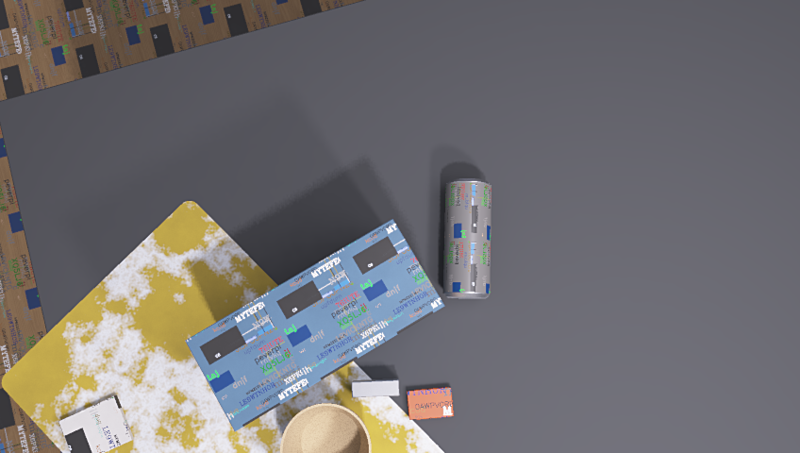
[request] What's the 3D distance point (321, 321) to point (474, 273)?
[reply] 19.9 centimeters
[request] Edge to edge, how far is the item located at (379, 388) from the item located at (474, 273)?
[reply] 10.7 centimeters
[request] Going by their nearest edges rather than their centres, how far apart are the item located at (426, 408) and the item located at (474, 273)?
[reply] 10.1 centimeters
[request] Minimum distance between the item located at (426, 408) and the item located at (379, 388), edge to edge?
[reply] 0.9 centimeters
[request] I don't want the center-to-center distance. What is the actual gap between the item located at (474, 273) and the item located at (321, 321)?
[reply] 1.5 centimeters
